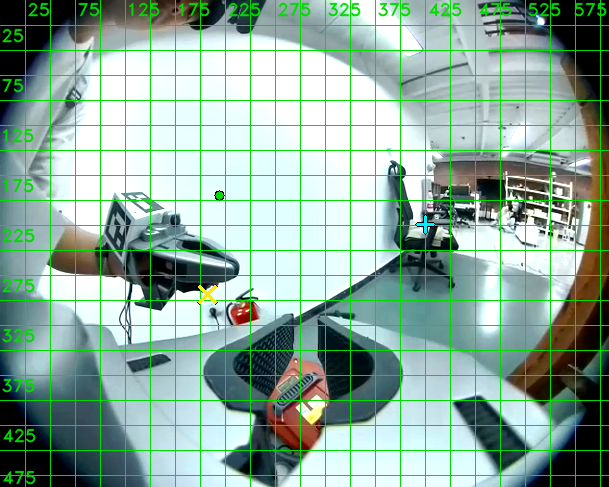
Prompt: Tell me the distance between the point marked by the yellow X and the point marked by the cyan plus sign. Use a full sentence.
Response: The segment joining the point marked by the yellow X and the point marked by the cyan plus sign has a length of 1543 millimeters.

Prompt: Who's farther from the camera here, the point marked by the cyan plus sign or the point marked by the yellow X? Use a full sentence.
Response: From the camera's viewpoint, the farther of the point marked by the cyan plus sign and the point marked by the yellow X is the point marked by the cyan plus sign.

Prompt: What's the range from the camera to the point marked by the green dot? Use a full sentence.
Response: Relative to the camera, the point marked by the green dot sits at a depth of 603 millimeters.

